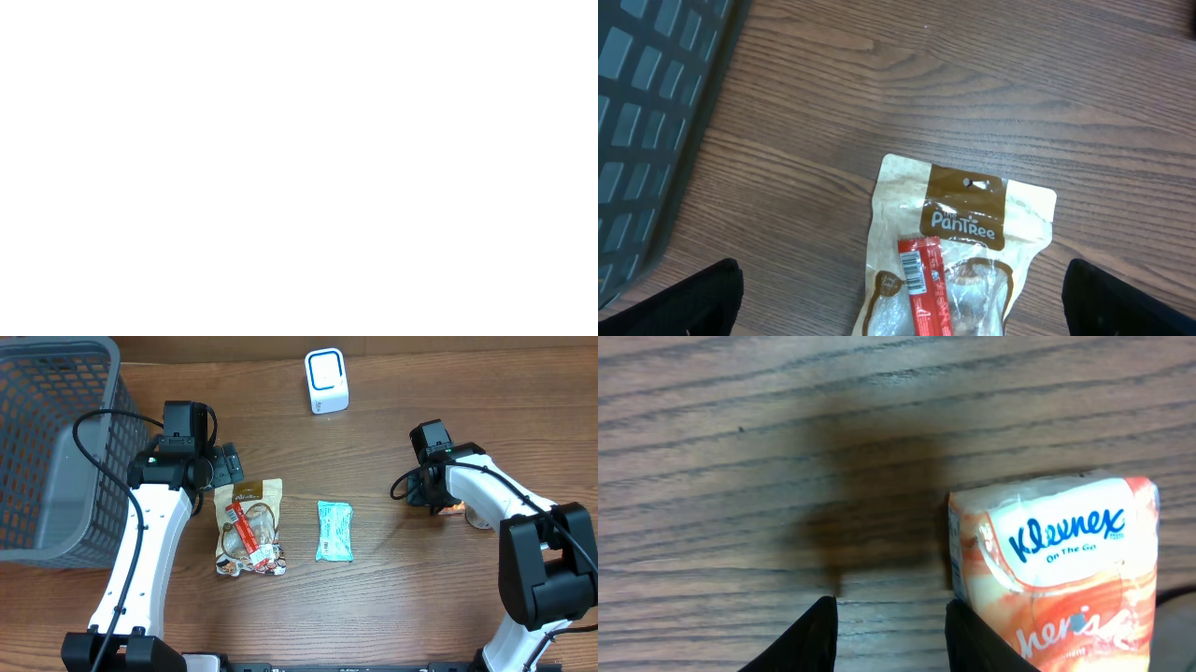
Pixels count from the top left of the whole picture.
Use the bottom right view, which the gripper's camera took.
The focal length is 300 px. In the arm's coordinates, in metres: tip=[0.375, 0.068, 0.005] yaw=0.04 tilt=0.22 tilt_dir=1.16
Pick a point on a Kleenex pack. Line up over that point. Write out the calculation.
Kleenex pack: at (1056, 560)
Spot straight below the gripper: (890, 593)
Offset right in the picture ≈ 0.043 m
Offset up in the picture ≈ 0.022 m
Picture right, in the arm's axes = (cos(yaw), sin(yaw)) = (cos(0.04), sin(0.04)) = (0.999, 0.040)
Picture up, in the arm's axes = (-sin(yaw), cos(yaw)) = (-0.040, 0.999)
Move = offset right × picture right + offset up × picture up = 0.043 × (0.999, 0.040) + 0.022 × (-0.040, 0.999) = (0.042, 0.024) m
New position = tip + move = (0.375, 0.068) + (0.042, 0.024) = (0.417, 0.092) m
Distance to move = √(0.042² + 0.024²) = 0.048 m
Lined up before moving (within 0.02 m)? 0.048 ≥ 0.02, so no
